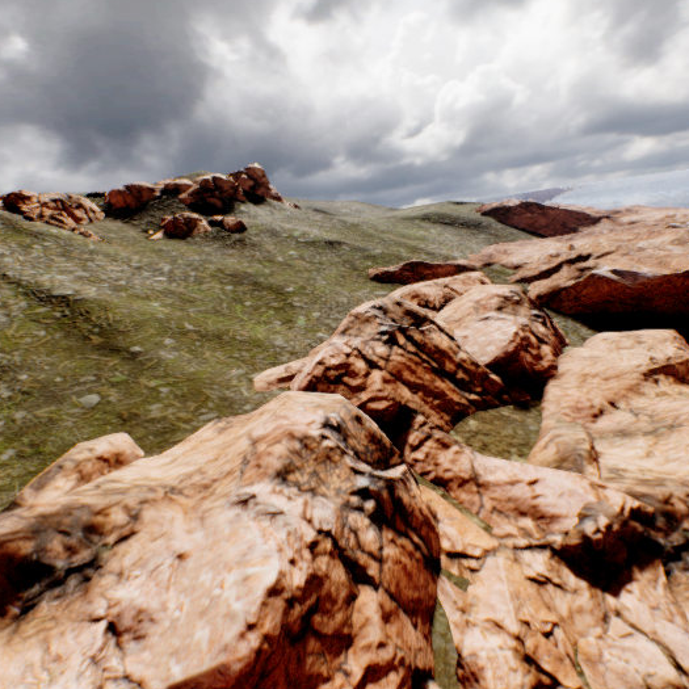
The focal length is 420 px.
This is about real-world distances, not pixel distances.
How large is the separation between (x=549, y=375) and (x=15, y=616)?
37.3 metres

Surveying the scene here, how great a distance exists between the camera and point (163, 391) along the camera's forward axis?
30537mm

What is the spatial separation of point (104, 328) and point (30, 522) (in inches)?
844

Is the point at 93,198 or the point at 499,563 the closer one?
the point at 499,563

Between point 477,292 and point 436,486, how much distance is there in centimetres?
2669

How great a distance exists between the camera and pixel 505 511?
2377cm

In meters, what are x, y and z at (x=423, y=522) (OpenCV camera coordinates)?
(3.87, 8.71, 20.92)

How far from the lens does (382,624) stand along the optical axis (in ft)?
50.4

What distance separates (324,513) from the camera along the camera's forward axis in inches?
667

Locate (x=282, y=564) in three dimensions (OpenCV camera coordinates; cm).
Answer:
(-201, 718, 1407)

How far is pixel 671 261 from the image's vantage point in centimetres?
5418

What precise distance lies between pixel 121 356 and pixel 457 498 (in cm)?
2685

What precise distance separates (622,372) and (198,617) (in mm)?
36603

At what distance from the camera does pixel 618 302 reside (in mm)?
52090

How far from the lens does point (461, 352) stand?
114 ft

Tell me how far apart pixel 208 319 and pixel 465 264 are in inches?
1581

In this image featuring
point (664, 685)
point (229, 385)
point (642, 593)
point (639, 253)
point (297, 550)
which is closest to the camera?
point (297, 550)

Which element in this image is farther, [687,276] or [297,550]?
[687,276]

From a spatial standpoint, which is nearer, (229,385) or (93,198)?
(229,385)

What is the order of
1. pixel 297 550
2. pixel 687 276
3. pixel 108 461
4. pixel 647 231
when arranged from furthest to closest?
pixel 647 231, pixel 687 276, pixel 108 461, pixel 297 550

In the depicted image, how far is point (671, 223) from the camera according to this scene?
7262 centimetres

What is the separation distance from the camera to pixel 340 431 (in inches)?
839

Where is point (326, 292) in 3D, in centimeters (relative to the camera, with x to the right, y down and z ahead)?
(-226, -658, 5169)
